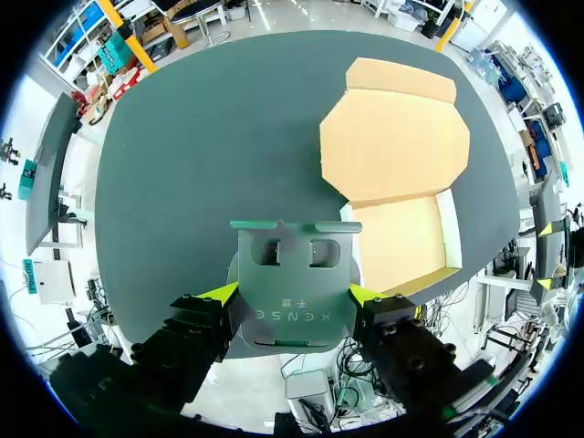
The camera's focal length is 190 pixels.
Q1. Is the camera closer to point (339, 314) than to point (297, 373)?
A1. Yes.

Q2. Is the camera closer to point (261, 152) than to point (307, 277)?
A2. No.

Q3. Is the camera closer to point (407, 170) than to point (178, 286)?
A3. Yes.

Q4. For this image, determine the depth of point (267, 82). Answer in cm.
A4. 30.6

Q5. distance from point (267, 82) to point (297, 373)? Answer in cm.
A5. 127.1

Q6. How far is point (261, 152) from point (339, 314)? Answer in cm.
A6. 25.5

